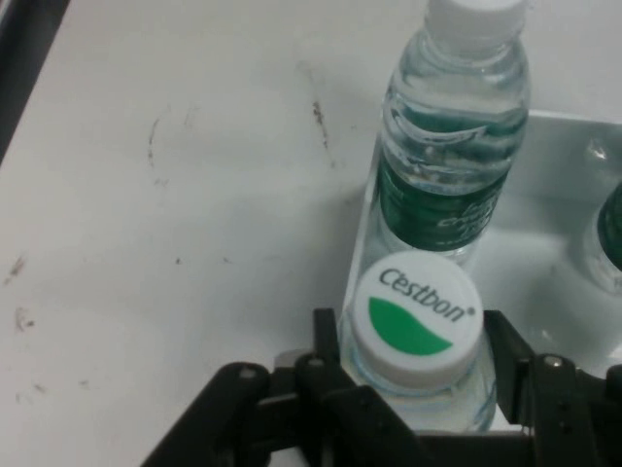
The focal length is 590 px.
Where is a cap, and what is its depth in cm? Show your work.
Location: (418, 315)
Edge pixels: (402, 385), (432, 253)
Size in the image = sqrt((432 - 402)**2 + (385 - 253)**2) = 135 px
Actual size ~ 3.7 cm
Distance = focal length * actual size / size in the image = 590 * 3.7 / 135 = 16.2 cm
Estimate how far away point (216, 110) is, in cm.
40.7
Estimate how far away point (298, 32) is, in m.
0.430
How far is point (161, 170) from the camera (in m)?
0.390
